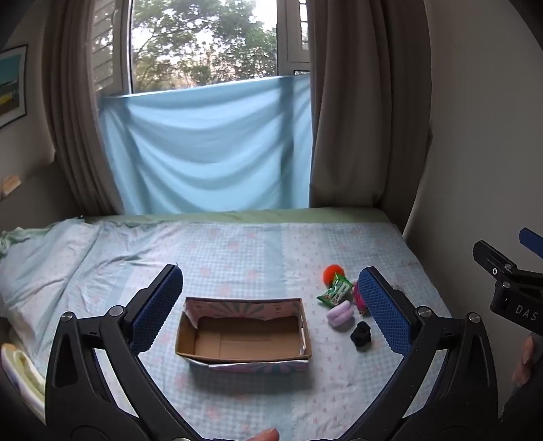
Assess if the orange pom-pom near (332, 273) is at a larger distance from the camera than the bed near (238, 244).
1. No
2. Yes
1
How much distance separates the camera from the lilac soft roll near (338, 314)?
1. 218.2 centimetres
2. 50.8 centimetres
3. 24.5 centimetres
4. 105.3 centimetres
2
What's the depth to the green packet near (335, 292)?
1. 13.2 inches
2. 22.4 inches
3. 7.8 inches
2
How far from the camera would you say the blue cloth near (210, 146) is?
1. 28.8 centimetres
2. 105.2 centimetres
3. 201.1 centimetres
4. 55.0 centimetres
2
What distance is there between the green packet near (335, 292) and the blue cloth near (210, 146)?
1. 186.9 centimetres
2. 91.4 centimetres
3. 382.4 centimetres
2
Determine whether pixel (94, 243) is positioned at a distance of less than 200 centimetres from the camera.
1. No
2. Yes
2
